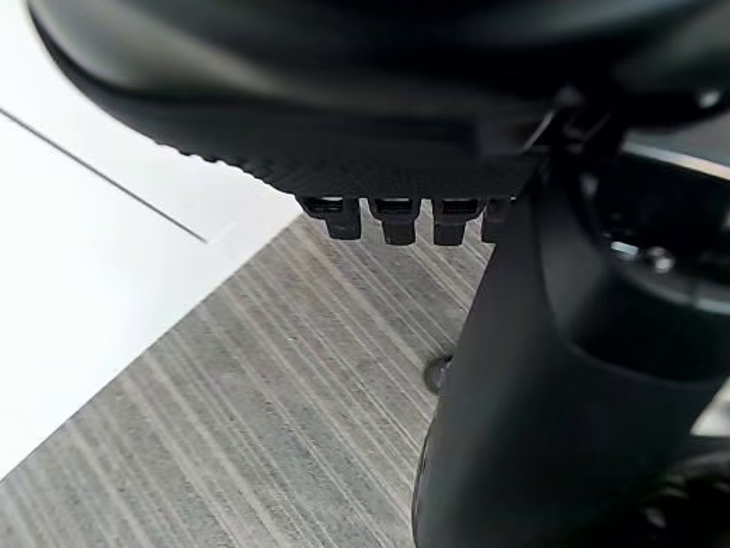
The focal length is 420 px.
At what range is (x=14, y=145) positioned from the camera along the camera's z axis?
399 mm

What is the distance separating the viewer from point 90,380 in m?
0.689

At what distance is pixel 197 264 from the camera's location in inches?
25.77

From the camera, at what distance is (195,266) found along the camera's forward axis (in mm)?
655

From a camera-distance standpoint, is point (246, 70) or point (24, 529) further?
point (24, 529)

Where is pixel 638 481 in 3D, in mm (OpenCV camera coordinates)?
(41, 31, 56)

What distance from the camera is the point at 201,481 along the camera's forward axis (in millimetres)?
630

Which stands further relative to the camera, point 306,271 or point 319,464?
point 306,271

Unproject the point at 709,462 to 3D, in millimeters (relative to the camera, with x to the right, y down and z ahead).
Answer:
(67, 37, 72)

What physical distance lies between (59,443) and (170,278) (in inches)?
13.33

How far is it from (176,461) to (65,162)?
1.439ft

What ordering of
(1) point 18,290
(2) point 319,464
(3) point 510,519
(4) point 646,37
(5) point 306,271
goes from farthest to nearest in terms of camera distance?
(5) point 306,271 → (2) point 319,464 → (1) point 18,290 → (3) point 510,519 → (4) point 646,37

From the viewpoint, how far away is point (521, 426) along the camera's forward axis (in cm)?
5.9

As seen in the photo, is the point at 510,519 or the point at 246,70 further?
the point at 510,519

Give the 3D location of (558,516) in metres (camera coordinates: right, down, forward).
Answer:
(0.034, 0.042, 0.067)

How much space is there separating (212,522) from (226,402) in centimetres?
16.9

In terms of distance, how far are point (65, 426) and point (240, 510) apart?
328 millimetres

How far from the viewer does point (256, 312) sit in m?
0.684

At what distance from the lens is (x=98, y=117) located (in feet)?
1.398

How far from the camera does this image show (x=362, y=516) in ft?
1.846

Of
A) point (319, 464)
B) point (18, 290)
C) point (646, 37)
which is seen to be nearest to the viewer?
point (646, 37)

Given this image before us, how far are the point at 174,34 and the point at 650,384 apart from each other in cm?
6.8

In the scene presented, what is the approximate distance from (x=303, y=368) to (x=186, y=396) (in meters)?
0.192
